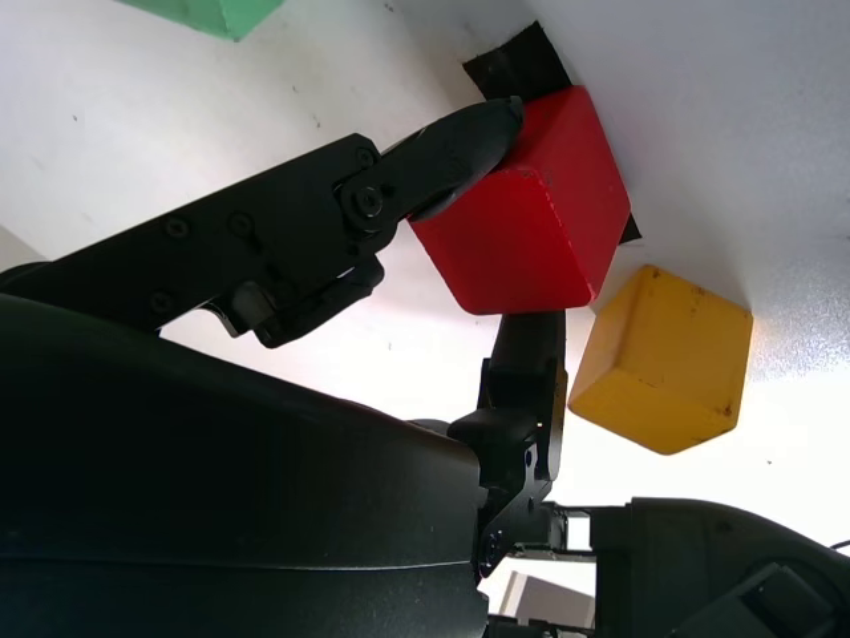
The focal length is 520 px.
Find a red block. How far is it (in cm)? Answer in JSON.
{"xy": [526, 242], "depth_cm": 13.8}
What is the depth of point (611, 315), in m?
0.211
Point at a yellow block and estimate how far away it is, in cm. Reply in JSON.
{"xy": [659, 379], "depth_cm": 17.7}
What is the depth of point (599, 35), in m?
0.141
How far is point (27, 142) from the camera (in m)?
0.341
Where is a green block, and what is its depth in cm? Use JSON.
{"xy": [229, 25], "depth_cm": 13.2}
